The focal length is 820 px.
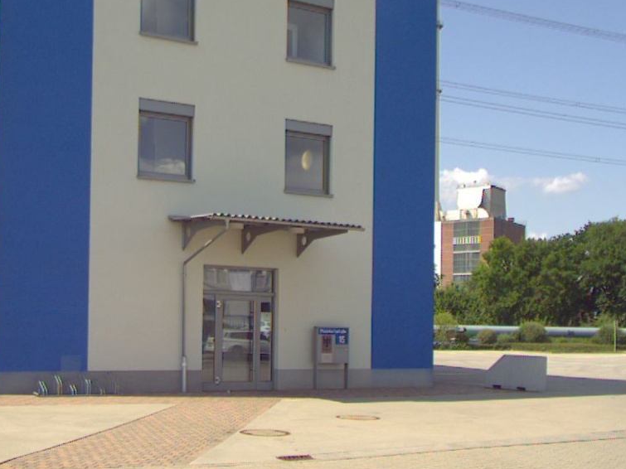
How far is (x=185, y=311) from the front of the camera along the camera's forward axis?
58.9 feet

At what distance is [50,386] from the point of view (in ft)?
50.8

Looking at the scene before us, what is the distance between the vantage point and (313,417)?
494 inches

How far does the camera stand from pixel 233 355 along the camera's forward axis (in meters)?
20.7

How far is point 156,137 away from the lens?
20.0 m

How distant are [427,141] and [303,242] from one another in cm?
464

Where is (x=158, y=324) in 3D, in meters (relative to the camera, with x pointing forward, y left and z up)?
(17.55, 3.37, -1.87)

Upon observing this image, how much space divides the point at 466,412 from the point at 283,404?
3051 mm

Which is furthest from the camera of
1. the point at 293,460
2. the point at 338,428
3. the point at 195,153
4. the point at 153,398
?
the point at 195,153

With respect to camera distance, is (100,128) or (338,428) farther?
(100,128)

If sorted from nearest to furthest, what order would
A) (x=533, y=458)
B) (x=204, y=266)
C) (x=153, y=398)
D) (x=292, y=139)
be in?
(x=533, y=458)
(x=153, y=398)
(x=204, y=266)
(x=292, y=139)

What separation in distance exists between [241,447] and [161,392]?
6.50m

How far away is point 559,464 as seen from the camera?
371 inches

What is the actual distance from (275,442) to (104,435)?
2133mm

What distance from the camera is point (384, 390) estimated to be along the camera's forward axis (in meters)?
17.9

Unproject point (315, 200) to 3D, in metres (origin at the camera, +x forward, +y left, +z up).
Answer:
(20.15, 0.00, 0.80)

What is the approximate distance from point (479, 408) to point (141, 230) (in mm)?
7780

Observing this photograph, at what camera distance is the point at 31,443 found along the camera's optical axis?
8.68 metres

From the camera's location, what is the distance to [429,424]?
39.8 ft

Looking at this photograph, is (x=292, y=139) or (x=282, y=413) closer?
(x=282, y=413)

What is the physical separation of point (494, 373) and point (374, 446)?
472 inches

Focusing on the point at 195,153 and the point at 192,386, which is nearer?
the point at 192,386

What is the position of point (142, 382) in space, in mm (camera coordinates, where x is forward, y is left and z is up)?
(17193, 3691, -3056)
